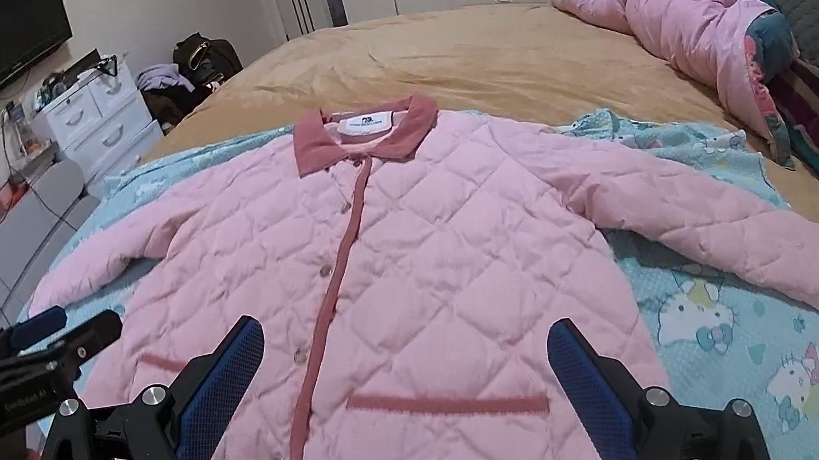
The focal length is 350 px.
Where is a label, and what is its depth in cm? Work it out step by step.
Pixel: (362, 126)
Edges: (338, 130), (392, 120)
Size in the image = √((392 - 338)² + (130 - 120)²) = 55 px
Real size ≈ 7.7 cm
Depth = focal length × real size / size in the image = 350 × 7.7 / 55 = 49.0 cm
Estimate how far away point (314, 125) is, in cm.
48.2
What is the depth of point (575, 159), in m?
0.32
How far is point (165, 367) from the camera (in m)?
0.24
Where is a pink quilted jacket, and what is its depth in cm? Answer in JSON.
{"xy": [406, 270], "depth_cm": 28.2}
